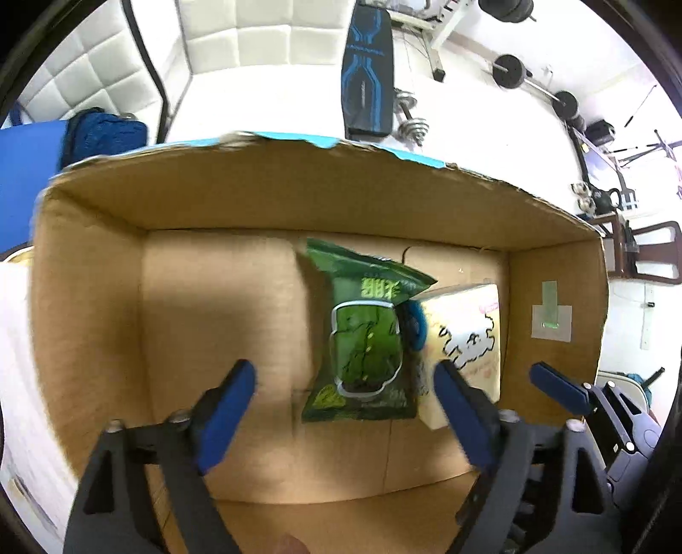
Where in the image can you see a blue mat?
[25,170]

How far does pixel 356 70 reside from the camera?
782mm

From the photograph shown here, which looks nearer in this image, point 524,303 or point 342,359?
point 342,359

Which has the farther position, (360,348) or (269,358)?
(269,358)

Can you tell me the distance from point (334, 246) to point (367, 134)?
36.45 inches

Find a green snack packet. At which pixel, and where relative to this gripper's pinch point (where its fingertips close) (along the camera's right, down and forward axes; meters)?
(365, 341), offset (0.014, -0.003, 0.028)

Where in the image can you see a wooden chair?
[652,256]

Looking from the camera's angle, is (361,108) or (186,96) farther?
(361,108)

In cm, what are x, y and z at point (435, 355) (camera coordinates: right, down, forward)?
(6.0, 4.3, 15.9)

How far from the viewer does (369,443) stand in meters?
0.205

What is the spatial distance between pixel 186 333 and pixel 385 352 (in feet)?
0.483

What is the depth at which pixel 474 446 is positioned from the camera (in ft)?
0.256

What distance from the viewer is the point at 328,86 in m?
0.507

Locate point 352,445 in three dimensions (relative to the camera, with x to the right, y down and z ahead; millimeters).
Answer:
(8, 138, 202)

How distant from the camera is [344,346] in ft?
0.518

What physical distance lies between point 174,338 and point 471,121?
4.960 feet

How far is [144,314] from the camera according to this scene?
0.507ft

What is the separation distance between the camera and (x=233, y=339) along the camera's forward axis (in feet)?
0.597

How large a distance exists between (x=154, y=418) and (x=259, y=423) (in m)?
0.091

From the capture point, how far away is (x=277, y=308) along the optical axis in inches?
7.45

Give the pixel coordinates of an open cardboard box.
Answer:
[299, 192]

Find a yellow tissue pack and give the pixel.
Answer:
(464, 336)
